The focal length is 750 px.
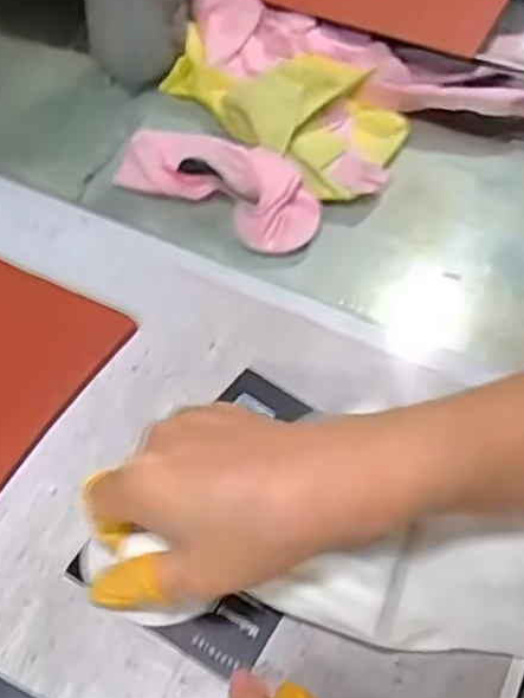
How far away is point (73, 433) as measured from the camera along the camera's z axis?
0.355 metres

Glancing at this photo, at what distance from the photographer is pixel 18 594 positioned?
30.3 centimetres

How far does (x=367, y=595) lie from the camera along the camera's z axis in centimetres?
29.5

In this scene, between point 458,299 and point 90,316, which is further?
point 458,299

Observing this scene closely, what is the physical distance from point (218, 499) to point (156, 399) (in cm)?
11.5

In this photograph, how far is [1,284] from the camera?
399mm

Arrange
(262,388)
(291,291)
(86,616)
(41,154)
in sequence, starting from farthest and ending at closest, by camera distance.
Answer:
1. (41,154)
2. (291,291)
3. (262,388)
4. (86,616)

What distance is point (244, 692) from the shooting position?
0.279m

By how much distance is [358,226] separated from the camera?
45.8cm

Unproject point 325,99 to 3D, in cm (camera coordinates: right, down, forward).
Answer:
(4.0, -16.1, 50.3)

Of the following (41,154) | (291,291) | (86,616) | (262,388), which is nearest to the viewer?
(86,616)

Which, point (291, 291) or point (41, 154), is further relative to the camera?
point (41, 154)

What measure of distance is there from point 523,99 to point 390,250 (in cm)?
15.5

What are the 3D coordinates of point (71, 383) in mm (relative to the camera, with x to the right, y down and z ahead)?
(-101, 19, 389)

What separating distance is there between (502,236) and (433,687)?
26.7 cm

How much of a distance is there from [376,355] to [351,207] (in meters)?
0.113

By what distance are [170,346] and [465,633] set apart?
0.194 meters

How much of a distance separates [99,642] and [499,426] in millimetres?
177

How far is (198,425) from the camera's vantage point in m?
0.292

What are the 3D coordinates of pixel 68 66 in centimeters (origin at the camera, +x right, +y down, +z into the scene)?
(-14.6, -21.1, 56.0)

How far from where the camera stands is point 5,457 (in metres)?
0.389

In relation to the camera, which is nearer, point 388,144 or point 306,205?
point 306,205

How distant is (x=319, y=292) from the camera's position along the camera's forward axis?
422mm
